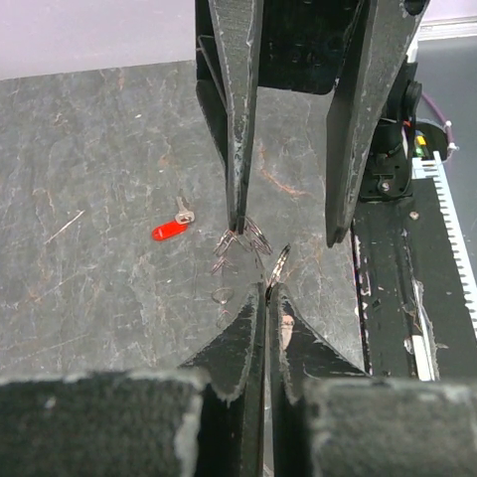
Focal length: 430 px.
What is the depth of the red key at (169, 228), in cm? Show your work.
Real size: about 4.5 cm
Edges: (152, 236), (184, 223)
Size in the image = sqrt((184 - 152)^2 + (236 - 223)^2) = 35 px
Depth = focal length * real size / size in the image = 430 * 4.5 / 35 = 55.3 cm
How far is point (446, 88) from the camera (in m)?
0.667
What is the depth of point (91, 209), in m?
0.605
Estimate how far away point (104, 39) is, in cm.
79.8
